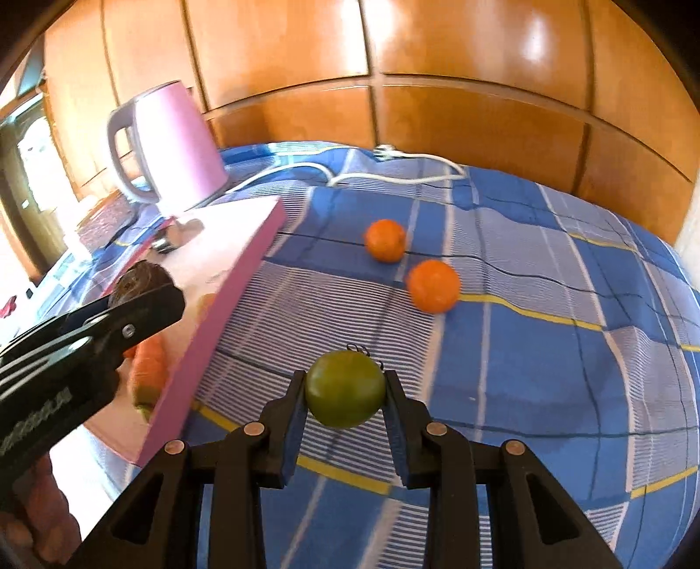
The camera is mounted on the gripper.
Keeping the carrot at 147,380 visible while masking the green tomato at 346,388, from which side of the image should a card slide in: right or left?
right
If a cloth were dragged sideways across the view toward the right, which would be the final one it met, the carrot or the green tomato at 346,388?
the green tomato
